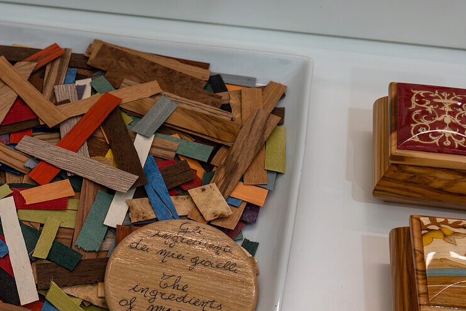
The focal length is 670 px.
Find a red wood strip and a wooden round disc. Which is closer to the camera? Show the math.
Red wood strip: pixel (77, 135), depth: about 44.1 cm
Wooden round disc: pixel (180, 287), depth: about 37.8 cm
Depths: 37.8 < 44.1
Closer: wooden round disc
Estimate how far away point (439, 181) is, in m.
0.401
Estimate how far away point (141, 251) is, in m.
0.388
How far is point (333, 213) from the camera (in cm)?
42.7
